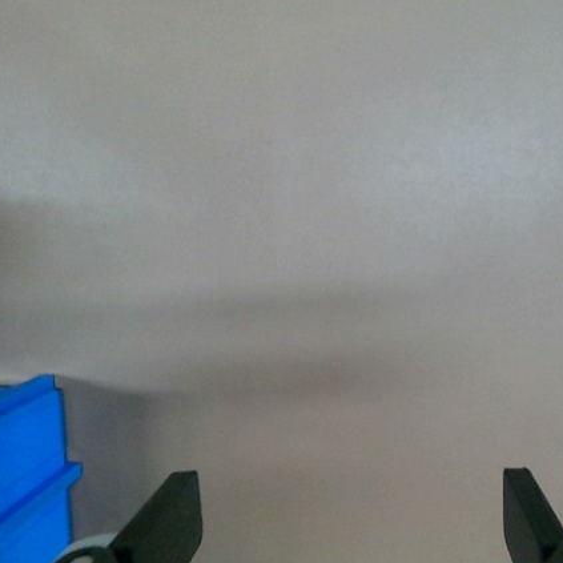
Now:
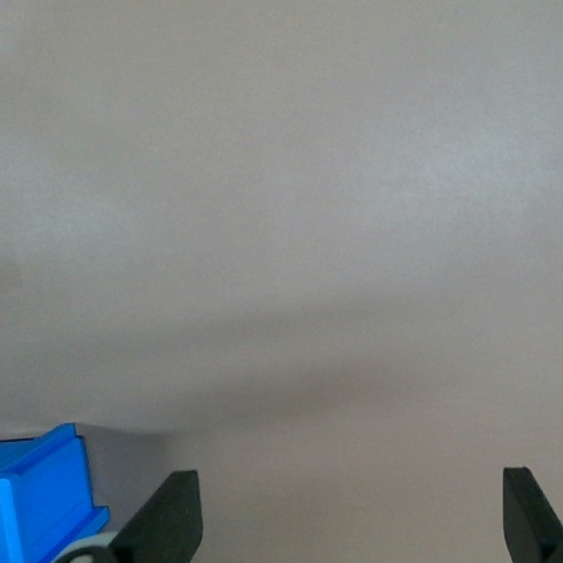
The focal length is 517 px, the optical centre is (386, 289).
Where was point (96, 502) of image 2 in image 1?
[69, 457]
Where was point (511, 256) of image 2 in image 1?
[518, 247]
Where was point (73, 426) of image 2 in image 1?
[53, 378]
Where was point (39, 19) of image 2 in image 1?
out of view
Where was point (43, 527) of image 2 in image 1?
[11, 476]
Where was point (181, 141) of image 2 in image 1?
[190, 94]
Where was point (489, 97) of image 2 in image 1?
[512, 82]
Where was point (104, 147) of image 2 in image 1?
[110, 92]
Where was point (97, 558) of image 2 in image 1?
on the gripper
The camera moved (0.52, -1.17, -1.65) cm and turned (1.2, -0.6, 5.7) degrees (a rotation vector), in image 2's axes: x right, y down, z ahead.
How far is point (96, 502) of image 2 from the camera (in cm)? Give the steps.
Same point in image 1: (69, 457)
Lens distortion: small
Corrected for the turn = (69, 457) rotated by (-1.2, 0.6, -5.7) degrees = (93, 498)
Parallax in y = 498 - 502 = -4 px, too small to triangulate
Depth by eye ≈ 67.1 cm
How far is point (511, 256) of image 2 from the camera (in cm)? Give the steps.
Same point in image 1: (518, 247)
Lens distortion: small
Corrected for the turn = (518, 247) rotated by (-1.2, 0.6, -5.7) degrees = (519, 245)
Parallax in y = 245 - 256 = -11 px
Pixels from centre = 245 - 289 = -44 px
Depth = (focal length · move down - pixels from centre · move ahead) / parallax = (517 · (-1.17) - (-44) · (-1.65)) / (-11) = (-604.89 - 72.6) / (-11) = -677.49 / (-11) = 61.6 cm
